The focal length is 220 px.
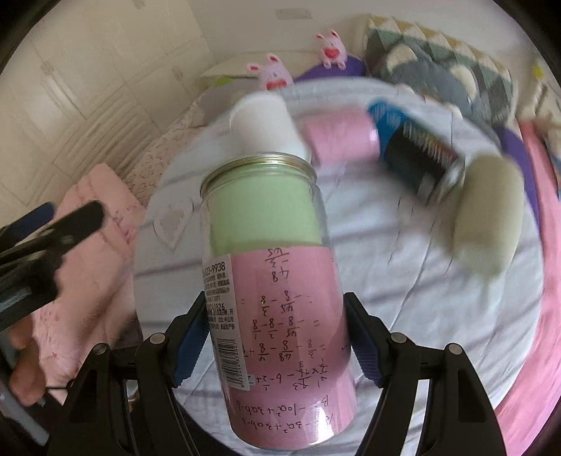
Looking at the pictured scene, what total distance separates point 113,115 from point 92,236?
116.8cm

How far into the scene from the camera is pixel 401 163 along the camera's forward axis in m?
0.17

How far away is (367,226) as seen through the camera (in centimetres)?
18.7

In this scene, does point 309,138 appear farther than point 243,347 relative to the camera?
Yes

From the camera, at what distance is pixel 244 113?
20.1cm

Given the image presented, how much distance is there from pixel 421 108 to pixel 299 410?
0.40 m

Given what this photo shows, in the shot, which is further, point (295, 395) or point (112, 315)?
point (112, 315)

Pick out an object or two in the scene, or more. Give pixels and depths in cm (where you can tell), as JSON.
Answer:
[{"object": "clear can", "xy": [274, 280]}, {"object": "round quilted table", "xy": [403, 280], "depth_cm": 15.9}]

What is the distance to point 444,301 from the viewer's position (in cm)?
14.0

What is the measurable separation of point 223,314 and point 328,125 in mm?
186

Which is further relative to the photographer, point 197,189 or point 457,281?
point 197,189

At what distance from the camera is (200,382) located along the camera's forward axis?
0.16 meters

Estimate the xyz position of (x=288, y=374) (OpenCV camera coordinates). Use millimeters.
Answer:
(4, 50, 70)

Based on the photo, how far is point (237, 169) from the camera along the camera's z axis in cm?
9.4

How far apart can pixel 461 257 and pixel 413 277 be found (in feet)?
0.16

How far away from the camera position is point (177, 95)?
4.545ft

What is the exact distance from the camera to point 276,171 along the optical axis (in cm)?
9.5

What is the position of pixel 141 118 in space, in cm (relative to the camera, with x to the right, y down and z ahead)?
(-106.1, -96.1, 126.2)
